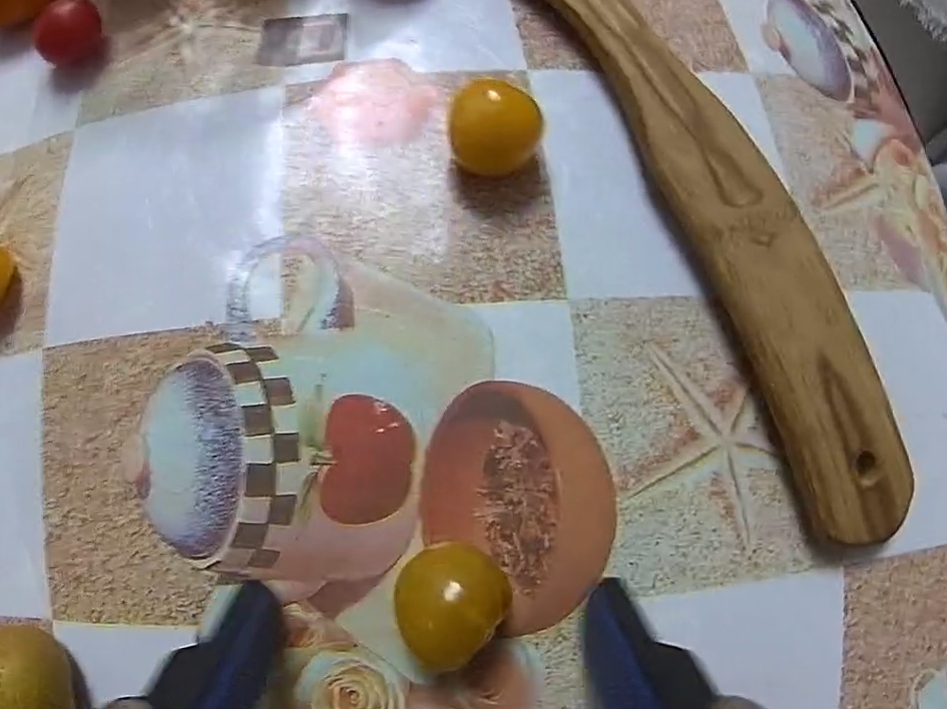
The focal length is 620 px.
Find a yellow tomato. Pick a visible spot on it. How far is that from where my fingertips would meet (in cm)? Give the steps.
Where the fingertips would meet: at (433, 607), depth ≈ 12.9 cm
Yellow tomato: at (452, 604), depth ≈ 10.6 cm
Ahead = object depth − fingertip depth = 10.6 − 12.9 = -2.3 cm
Right of the fingertips ≈ 0.3 cm
Down from the fingertips ≈ -0.7 cm
Total distance = √(ahead² + right² + down²) = √((-2.3)² + 0.3² + (-0.7)²) = 2.4 cm
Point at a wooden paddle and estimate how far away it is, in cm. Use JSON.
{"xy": [695, 153], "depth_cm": 12.3}
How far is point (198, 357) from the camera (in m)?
0.130
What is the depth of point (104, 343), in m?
0.130
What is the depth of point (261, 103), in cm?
13.8
